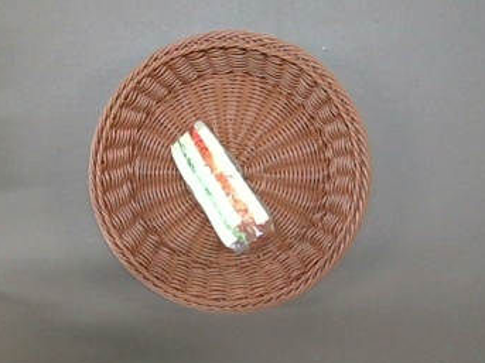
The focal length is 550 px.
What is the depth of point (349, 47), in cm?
59.9
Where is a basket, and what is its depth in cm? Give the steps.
Pixel: (140, 103)
Opposite edges: (89, 171), (371, 171)
Size in the image = 371 - 89 = 282 px
Actual size ≈ 29.2 cm
Distance = focal length * actual size / size in the image = 550 * 29.2 / 282 = 57.0 cm
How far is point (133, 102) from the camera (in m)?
0.582
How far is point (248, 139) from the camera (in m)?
0.603
